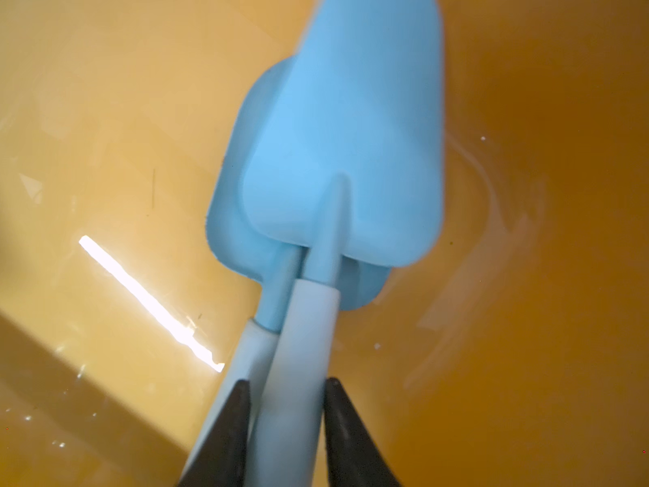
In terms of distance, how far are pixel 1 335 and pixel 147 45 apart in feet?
0.415

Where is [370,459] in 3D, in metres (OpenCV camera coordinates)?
(0.010, 0.046, 0.064)

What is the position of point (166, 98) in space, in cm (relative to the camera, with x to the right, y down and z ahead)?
(-6.4, -5.4, 10.2)

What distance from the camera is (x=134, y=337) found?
0.107 m

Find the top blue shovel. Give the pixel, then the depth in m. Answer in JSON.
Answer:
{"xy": [346, 147], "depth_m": 0.096}

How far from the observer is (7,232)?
96 millimetres

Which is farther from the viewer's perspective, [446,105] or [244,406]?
[446,105]

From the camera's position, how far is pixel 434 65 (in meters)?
0.104

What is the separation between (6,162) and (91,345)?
0.250 ft

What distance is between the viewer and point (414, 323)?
0.410 ft

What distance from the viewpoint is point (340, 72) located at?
0.094 meters

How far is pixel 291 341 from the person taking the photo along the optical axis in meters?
0.082

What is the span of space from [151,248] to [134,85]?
6.1 cm

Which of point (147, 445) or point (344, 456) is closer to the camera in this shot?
point (344, 456)

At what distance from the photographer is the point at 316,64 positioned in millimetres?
92

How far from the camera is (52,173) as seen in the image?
0.317ft

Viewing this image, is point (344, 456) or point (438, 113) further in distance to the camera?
point (438, 113)

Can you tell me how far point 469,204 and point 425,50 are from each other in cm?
5.9
